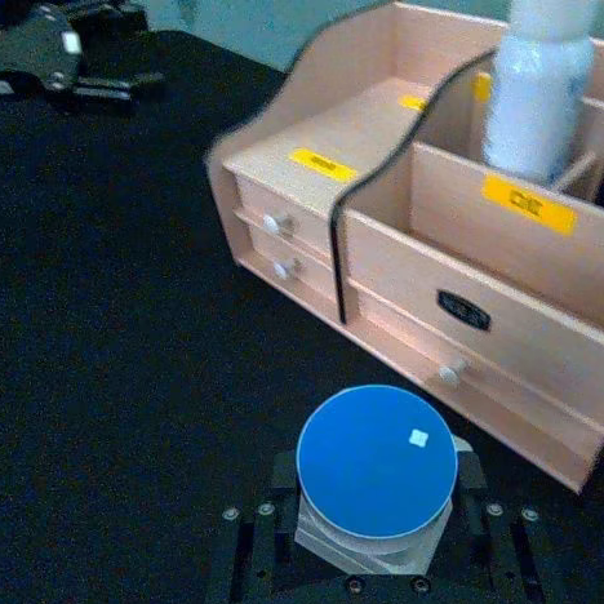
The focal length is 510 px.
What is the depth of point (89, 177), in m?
0.49
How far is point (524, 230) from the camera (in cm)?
26.2
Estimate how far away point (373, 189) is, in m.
0.28
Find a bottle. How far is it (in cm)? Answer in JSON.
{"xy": [543, 61], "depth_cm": 22.2}
